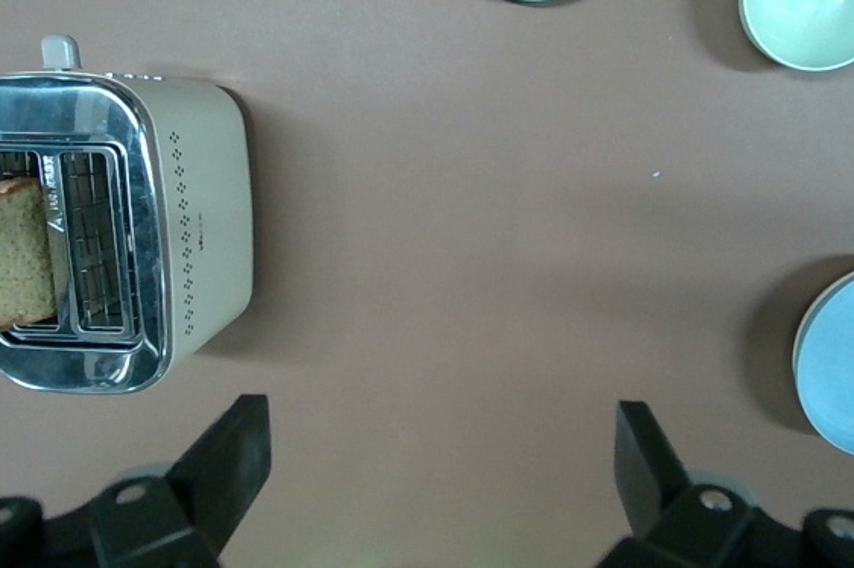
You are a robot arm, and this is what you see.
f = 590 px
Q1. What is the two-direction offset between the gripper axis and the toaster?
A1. 10.3 inches to the left and 0.9 inches up

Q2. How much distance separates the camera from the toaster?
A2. 17.3 inches

